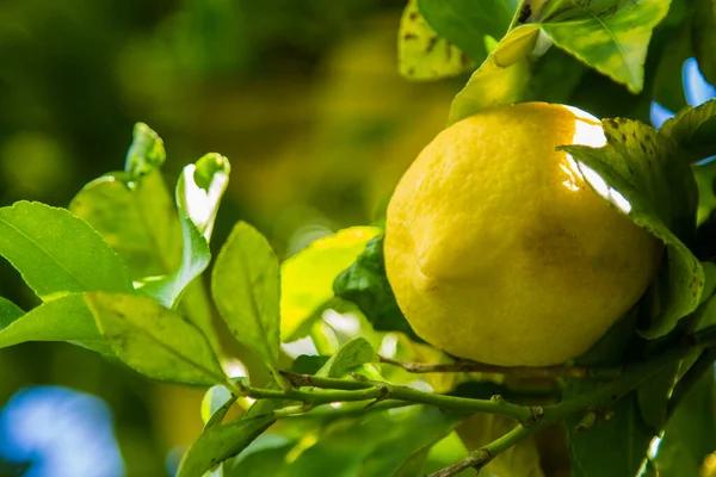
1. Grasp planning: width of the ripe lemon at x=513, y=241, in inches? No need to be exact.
Approx. 3 in.
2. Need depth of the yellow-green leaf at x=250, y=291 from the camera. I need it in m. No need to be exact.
Approx. 0.35 m.
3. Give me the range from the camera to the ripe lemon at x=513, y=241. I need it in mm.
Approx. 365 mm.
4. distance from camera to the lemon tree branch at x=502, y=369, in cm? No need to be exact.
Approx. 40 cm.
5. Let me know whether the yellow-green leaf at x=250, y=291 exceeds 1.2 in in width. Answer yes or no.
No.
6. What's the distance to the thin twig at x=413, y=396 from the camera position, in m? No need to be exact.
Approx. 0.36 m.
